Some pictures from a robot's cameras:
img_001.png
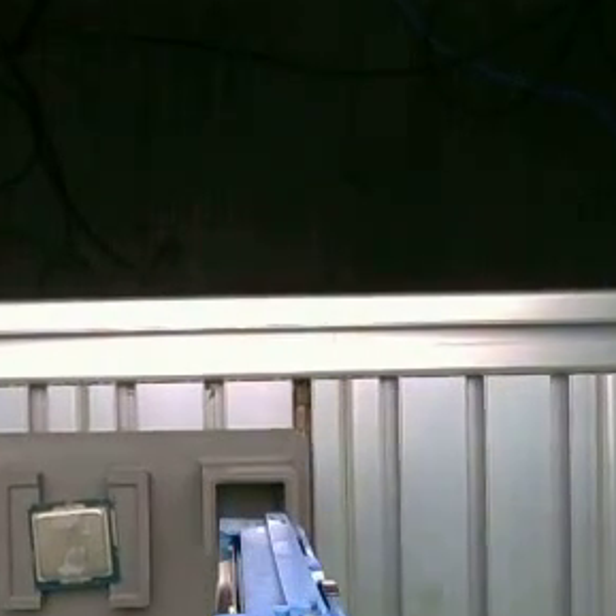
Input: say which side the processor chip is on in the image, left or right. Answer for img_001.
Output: left
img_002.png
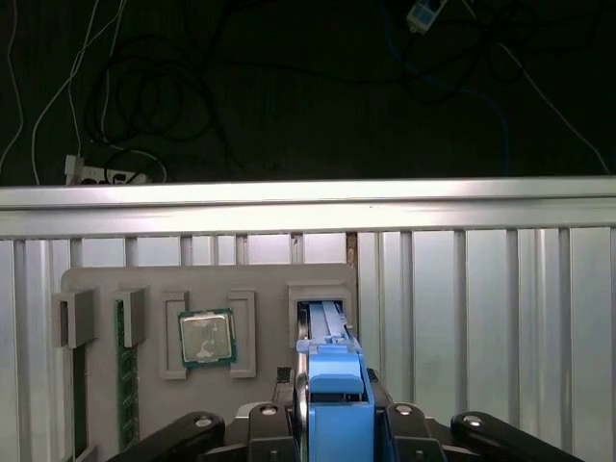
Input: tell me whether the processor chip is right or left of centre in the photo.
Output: left
